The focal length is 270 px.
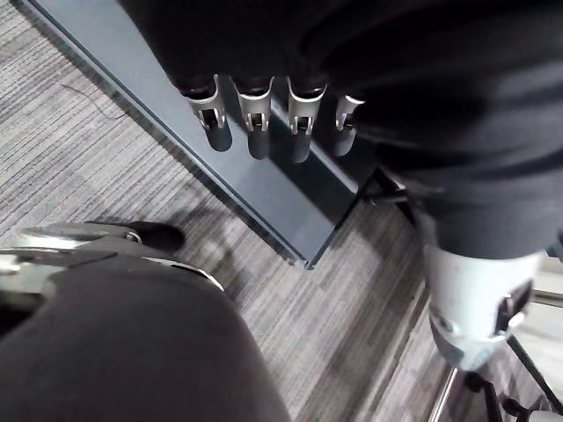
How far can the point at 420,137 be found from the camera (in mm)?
62

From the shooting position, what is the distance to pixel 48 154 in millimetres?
489

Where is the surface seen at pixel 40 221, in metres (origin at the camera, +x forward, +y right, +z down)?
(0.480, -0.446, 0.005)

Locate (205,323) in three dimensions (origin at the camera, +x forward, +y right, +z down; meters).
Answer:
(0.104, -0.033, 0.041)

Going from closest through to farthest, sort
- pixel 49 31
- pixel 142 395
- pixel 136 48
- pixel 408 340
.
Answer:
pixel 142 395, pixel 136 48, pixel 49 31, pixel 408 340

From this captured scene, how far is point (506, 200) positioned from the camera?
0.064 m

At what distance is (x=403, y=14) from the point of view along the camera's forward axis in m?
0.046

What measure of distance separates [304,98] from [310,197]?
1.394 ft

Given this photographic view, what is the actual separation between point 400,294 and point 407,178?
850 millimetres

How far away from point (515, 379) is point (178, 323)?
1.482 metres

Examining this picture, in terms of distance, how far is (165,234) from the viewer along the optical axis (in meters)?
0.552

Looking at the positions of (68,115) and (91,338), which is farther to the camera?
(68,115)

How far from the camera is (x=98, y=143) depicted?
52.4 centimetres

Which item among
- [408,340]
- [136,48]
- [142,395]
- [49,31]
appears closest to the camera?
[142,395]

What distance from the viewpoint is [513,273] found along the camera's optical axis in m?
0.080

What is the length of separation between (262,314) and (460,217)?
624 mm

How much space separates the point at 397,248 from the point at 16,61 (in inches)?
38.54

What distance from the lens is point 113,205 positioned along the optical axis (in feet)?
1.737

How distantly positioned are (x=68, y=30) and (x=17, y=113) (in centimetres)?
19.3

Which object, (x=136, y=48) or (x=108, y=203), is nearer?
(x=136, y=48)

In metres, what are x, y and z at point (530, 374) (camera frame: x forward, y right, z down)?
(1.120, 1.017, 0.653)

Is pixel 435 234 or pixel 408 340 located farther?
pixel 408 340

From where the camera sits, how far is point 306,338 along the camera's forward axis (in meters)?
0.687
